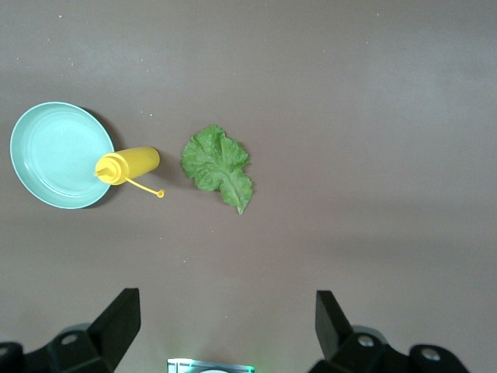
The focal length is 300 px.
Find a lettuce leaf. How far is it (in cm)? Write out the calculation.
Pixel: (218, 168)
Opposite edges: (188, 140), (252, 194)
Size in the image = sqrt((252 - 188)^2 + (194 - 140)^2) = 84 px
Actual size ≈ 15.4 cm
Distance from the camera = focal length * actual size / size in the image = 300 * 15.4 / 84 = 55.0 cm
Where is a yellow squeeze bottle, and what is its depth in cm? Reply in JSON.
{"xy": [128, 165], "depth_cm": 44.7}
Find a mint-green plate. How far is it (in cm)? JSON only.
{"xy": [54, 155], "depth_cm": 57.3}
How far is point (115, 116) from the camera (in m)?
0.555
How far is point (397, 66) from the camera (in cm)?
51.3
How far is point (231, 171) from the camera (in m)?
0.555
